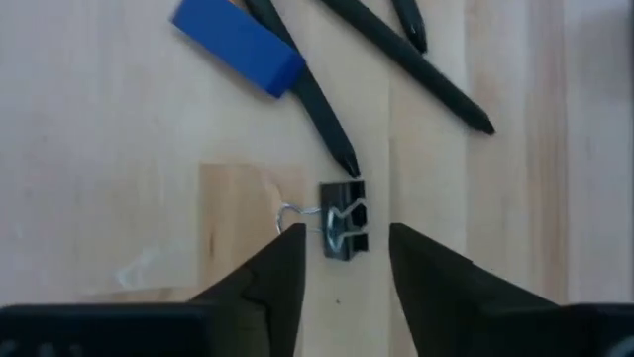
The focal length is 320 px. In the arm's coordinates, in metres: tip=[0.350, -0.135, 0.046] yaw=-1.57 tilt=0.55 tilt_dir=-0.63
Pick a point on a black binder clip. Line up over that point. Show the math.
Black binder clip: at (343, 219)
Spot straight below the gripper: (312, 230)
Offset right in the image: about 0.011 m
Offset up in the image: about 0.005 m
Image right, in the arm's axes = (cos(yaw), sin(yaw)) = (cos(-1.57), sin(-1.57)) = (0.001, -1.000)
Image up, in the arm's axes = (-sin(yaw), cos(yaw)) = (1.000, 0.001)
Move = offset right * image right + offset up * image up = 0.011 * (0.001, -1.000) + 0.005 * (1.000, 0.001) = (0.005, -0.011) m
Goal = tip + move = (0.350, -0.135) + (0.005, -0.011) = (0.355, -0.146) m
Length of the move = sqrt(0.005^2 + (-0.011)^2) = 0.012 m
Lined up before the move (within 0.02 m)? 0.012 < 0.02, so yes
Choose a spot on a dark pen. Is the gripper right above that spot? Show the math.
Dark pen: at (307, 95)
Spot straight below the gripper: (312, 230)
Offset right in the image: about -0.005 m
Offset up in the image: about 0.061 m
Image right, in the arm's axes = (cos(yaw), sin(yaw)) = (cos(-1.57), sin(-1.57)) = (0.001, -1.000)
Image up, in the arm's axes = (-sin(yaw), cos(yaw)) = (1.000, 0.001)
Move = offset right * image right + offset up * image up = -0.005 * (0.001, -1.000) + 0.061 * (1.000, 0.001) = (0.061, 0.005) m
Goal = tip + move = (0.350, -0.135) + (0.061, 0.005) = (0.411, -0.130) m
Length of the move = sqrt(0.061^2 + 0.005^2) = 0.061 m
Lined up (within 0.02 m)? 0.061 >= 0.02, so no
